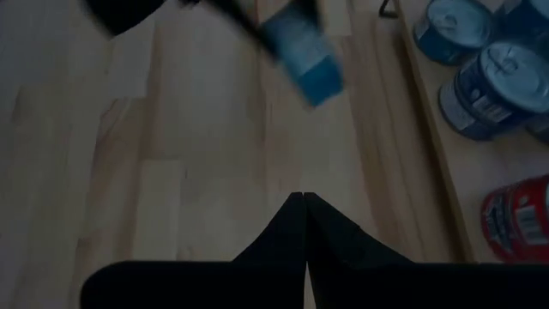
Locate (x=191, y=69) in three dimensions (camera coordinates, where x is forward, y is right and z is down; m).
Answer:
(0.348, -0.106, -0.108)

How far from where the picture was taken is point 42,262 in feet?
0.827

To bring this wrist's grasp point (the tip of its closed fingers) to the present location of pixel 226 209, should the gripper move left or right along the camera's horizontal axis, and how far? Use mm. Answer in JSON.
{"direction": "left", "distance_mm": 62}

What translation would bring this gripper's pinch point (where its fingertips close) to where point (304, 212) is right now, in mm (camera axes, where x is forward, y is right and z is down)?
(-25, -2, -1)

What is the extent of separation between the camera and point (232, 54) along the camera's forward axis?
36.4 cm

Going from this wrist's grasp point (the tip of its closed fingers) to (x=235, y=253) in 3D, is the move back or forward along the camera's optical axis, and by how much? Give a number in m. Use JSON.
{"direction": "forward", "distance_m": 0.164}

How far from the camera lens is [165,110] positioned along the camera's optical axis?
323 mm

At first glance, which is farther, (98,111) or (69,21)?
(69,21)

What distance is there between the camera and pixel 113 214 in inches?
10.80

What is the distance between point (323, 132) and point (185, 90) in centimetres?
17.4

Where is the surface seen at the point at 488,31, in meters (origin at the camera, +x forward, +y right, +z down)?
(0.325, 0.251, -0.147)

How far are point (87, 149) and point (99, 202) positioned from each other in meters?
0.062

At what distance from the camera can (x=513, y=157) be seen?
11.80 inches

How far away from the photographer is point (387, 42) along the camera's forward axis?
1.318ft

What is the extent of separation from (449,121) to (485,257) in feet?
0.459

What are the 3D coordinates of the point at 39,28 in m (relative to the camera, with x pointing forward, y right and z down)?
(0.346, -0.297, -0.160)

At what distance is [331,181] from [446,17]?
237 mm

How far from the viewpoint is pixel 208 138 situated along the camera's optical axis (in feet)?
1.036

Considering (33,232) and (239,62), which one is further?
(239,62)

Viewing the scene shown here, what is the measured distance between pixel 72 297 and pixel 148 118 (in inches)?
7.37

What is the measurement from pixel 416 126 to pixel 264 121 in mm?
193

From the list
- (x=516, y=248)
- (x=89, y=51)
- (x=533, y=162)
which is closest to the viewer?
(x=516, y=248)

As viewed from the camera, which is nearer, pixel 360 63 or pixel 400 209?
pixel 400 209

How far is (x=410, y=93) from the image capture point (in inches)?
14.60

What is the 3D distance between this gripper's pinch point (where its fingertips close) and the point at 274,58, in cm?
13.1

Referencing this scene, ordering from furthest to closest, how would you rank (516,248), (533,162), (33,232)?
(533,162), (33,232), (516,248)

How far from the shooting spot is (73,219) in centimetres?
26.8
